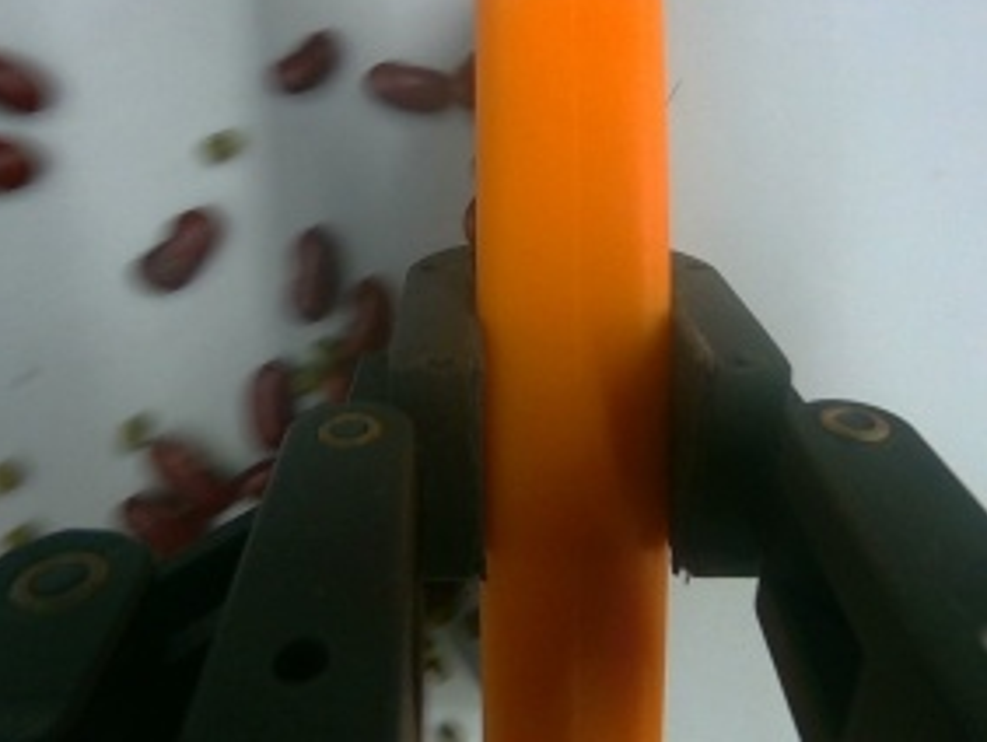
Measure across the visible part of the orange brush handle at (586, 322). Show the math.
Physical size ≈ 2.0 cm
Edges: (481, 322), (670, 322)
Size in the image = 670 - 481 = 189 px
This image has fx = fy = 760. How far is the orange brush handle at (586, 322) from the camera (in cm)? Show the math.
Depth = focal length · physical size / size in the image = 760 · 2.0 / 189 = 8.0 cm
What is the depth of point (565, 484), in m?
0.078
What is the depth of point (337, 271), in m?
0.137
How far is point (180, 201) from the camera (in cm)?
12.6
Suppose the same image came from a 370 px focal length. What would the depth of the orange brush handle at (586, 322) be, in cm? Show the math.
Depth = focal length · physical size / size in the image = 370 · 2.0 / 189 = 3.9 cm
